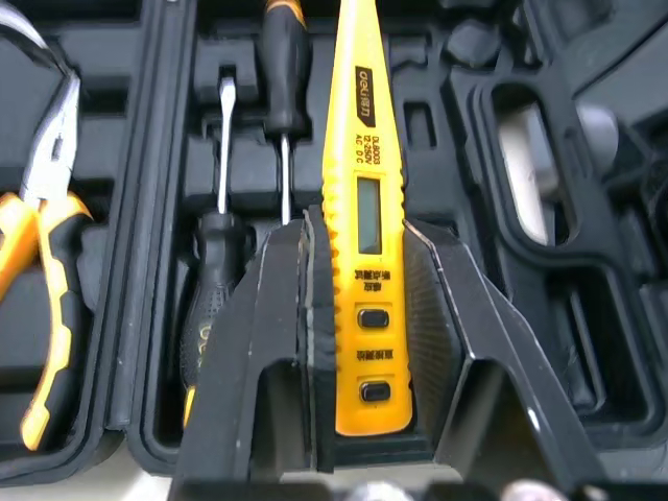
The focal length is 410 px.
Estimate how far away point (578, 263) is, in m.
0.16
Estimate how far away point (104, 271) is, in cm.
15.6
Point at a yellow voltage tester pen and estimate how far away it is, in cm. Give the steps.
Location: (362, 180)
Endpoints: (325, 219), (403, 215)
Size in pixels = √((403 − 325)² + (219 − 215)²) = 78 px
True size ≈ 1.8 cm
Depth = focal length × true size ÷ size in pixels = 410 × 1.8 ÷ 78 = 9.5 cm
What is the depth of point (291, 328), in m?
0.06
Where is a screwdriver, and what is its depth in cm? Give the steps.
Location: (221, 234)
Endpoints: (199, 250), (242, 257)
Size in pixels = √((242 − 199)² + (257 − 250)²) = 44 px
True size ≈ 1.7 cm
Depth = focal length × true size ÷ size in pixels = 410 × 1.7 ÷ 44 = 15.8 cm
